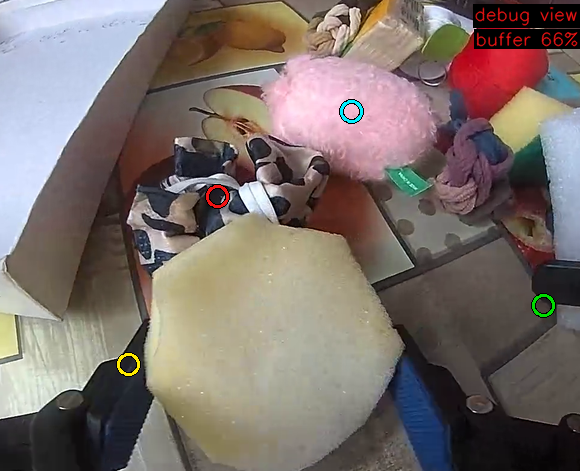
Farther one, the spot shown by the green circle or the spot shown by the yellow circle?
spot shown by the green circle
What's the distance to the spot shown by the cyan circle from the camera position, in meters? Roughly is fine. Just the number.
0.14
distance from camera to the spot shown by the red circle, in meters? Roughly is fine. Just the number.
0.11
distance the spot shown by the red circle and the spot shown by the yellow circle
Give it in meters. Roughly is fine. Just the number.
0.06
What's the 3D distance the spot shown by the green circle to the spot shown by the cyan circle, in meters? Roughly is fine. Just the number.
0.12
